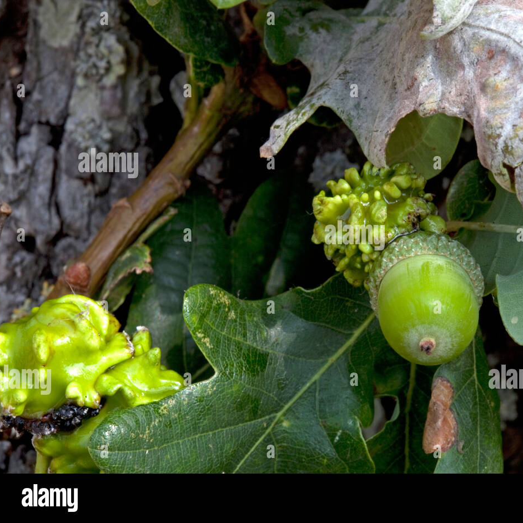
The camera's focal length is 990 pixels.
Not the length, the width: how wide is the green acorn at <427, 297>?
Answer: Best guess: 1.7 cm.
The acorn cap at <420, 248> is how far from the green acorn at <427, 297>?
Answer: Straight line: 1.0 cm.
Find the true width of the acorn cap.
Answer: Best guess: 1.6 cm.
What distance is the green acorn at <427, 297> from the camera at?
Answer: Somewhere near 14.9 cm.
